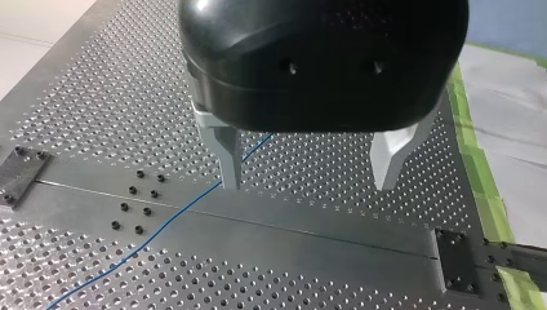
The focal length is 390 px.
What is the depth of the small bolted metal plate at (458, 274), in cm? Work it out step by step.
True size ≈ 9.4 cm
Edge pixels: (450, 231), (461, 292)
Size in pixels = sqrt((461 - 450)^2 + (292 - 231)^2) = 62 px
Distance = focal length * true size / size in pixels = 390 * 9.4 / 62 = 59.1 cm
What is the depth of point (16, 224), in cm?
49.0
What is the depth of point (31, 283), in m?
0.448
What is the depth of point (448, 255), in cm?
56.8
